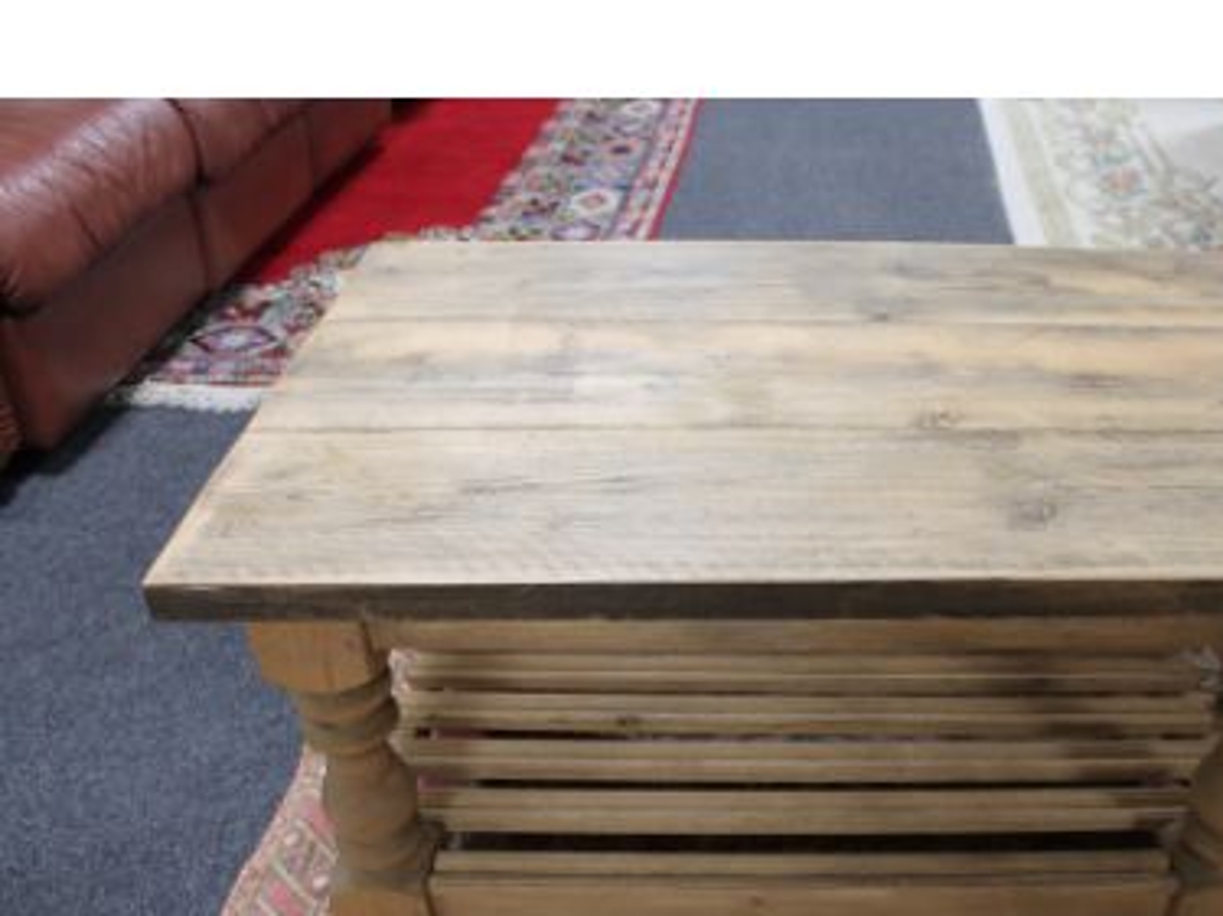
Query: which is nearer, the wooden table top or the slatted shelf
a) the slatted shelf
b) the wooden table top
Result: b
